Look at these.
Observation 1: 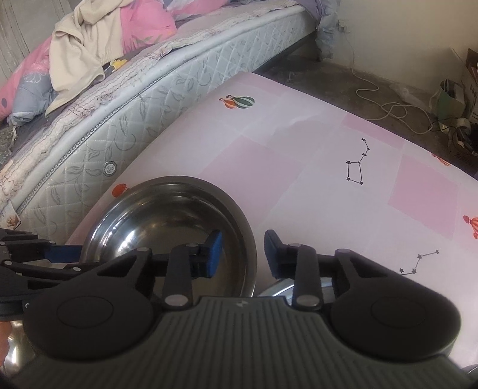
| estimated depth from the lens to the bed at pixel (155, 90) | 0.526 m |
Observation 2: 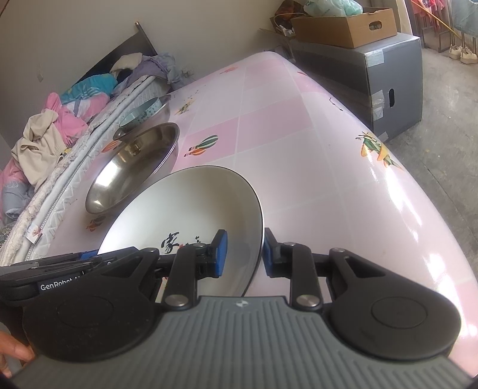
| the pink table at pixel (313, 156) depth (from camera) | 0.214 m |
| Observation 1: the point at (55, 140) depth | 0.348 m |
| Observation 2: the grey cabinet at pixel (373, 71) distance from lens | 0.583 m |
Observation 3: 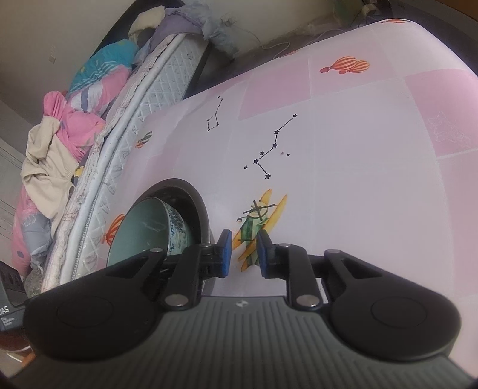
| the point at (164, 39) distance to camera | 1.024 m |
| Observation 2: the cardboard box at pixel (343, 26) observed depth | 0.563 m |
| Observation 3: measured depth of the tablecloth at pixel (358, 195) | 0.146 m |
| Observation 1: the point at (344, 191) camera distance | 0.224 m |
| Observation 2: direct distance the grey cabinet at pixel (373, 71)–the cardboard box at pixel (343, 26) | 0.185 m |
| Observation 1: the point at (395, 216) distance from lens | 0.195 m |
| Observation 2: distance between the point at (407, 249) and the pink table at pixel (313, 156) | 0.128 m |
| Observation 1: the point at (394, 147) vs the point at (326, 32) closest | the point at (394, 147) |
